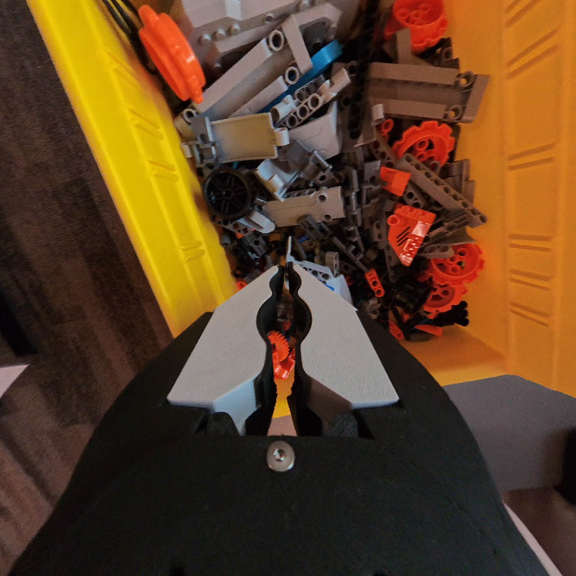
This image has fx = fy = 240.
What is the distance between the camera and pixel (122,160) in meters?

0.108 meters

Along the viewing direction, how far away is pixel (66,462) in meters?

1.270 meters

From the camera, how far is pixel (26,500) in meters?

1.358 meters

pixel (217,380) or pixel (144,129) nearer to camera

pixel (217,380)

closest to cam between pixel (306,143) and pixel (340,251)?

pixel (306,143)

